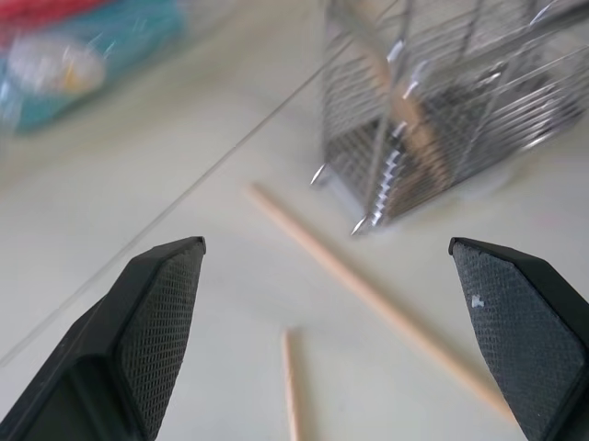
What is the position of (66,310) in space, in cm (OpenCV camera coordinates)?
(-15.9, 6.2, 25.6)

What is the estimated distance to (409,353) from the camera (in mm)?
220

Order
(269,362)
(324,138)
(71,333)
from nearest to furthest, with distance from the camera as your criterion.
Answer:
(71,333) → (269,362) → (324,138)

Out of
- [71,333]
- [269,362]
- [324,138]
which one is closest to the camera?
[71,333]

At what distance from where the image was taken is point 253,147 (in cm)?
32.7

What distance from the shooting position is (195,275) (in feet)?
0.311

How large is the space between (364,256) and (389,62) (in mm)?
148

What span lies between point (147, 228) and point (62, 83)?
0.147 metres

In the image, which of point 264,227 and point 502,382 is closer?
point 502,382

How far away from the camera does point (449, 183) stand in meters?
0.272

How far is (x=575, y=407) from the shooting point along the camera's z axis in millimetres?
58

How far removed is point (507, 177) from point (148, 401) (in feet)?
1.003

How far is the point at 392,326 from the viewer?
0.230 meters

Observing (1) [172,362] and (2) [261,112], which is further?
(2) [261,112]

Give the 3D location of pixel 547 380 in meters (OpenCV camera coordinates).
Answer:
(0.046, 0.029, 0.064)

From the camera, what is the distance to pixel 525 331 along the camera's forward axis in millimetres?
70

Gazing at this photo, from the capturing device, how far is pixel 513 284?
0.073m

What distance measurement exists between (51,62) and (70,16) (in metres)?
0.050

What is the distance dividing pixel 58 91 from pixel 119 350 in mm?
324

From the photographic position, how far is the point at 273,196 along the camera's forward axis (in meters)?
0.295

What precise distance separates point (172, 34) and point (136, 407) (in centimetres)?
41.0

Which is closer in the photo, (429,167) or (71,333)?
(71,333)

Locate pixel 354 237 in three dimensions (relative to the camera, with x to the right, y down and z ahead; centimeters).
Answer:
(4.6, 1.1, 26.8)
